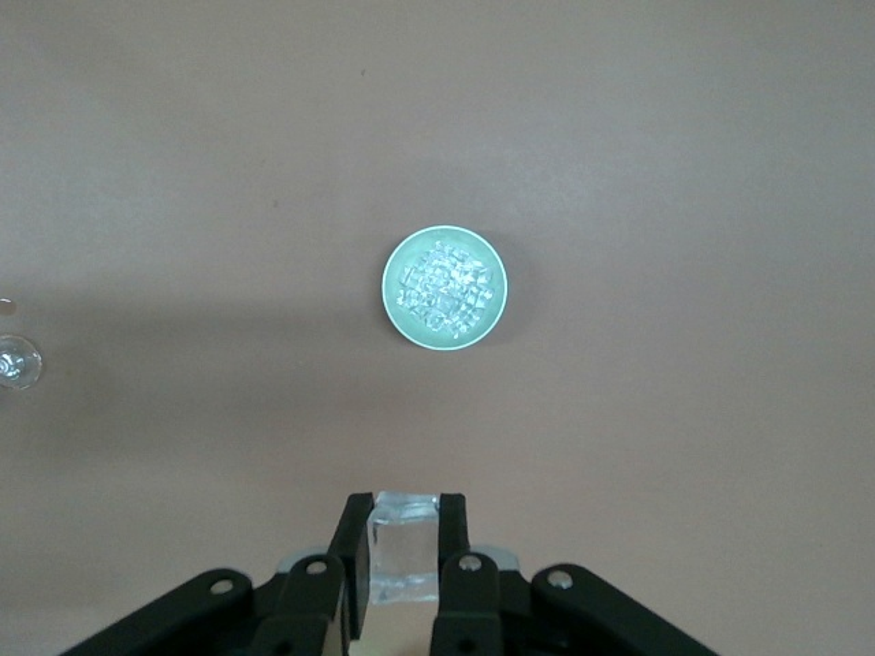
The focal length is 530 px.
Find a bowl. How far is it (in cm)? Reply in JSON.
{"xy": [390, 290], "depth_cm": 58.7}
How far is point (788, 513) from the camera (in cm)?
66.2
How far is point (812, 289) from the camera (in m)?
0.61
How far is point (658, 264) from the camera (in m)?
0.61
